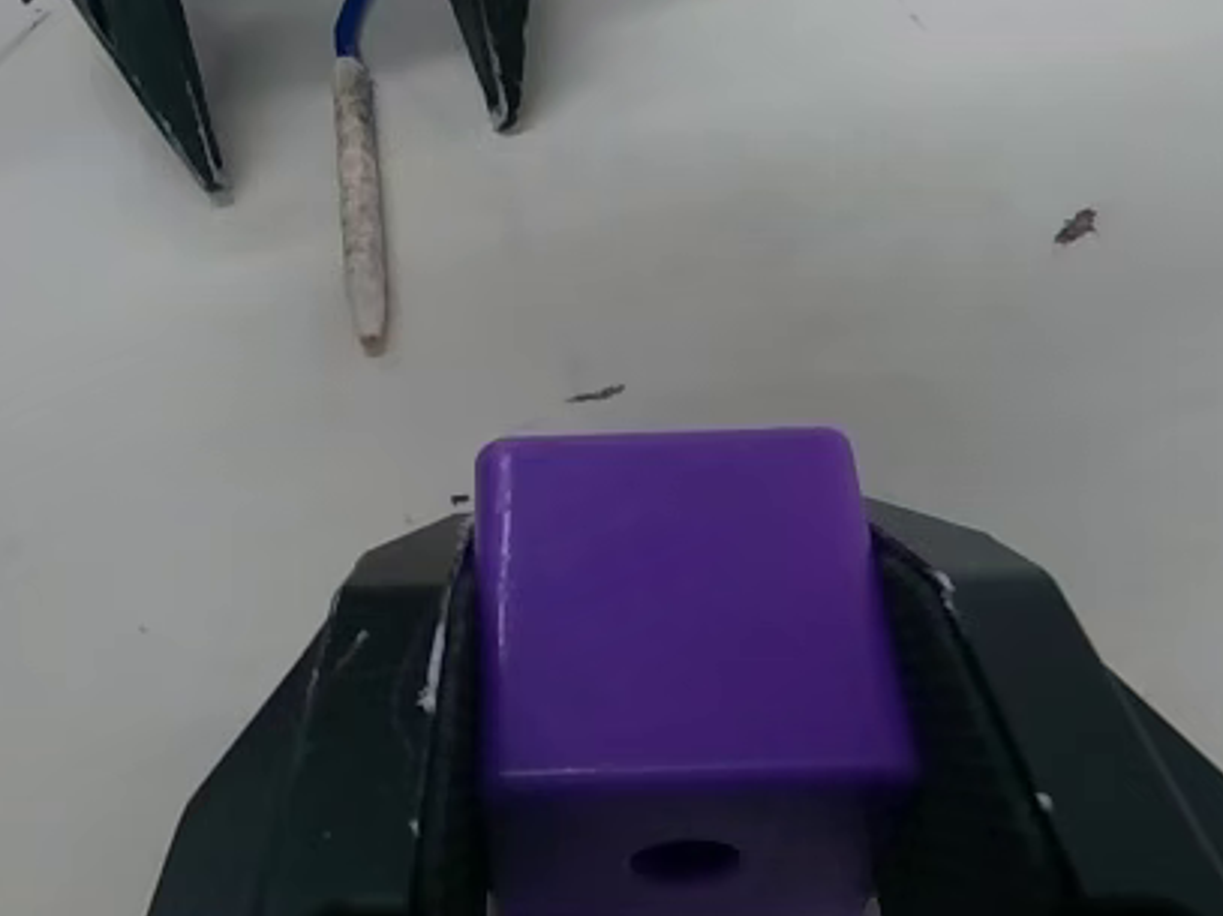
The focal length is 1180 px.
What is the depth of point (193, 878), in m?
0.062
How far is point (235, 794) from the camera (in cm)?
6.5
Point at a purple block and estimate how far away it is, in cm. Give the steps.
Location: (683, 668)
Edges: (485, 696), (896, 679)
Span in the image = sqrt((896 - 485)^2 + (696 - 679)^2) = 411 px
Real span: about 2.7 cm
Distance = focal length * real span / span in the image = 1180 * 2.7 / 411 = 7.8 cm
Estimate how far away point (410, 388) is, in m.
0.128
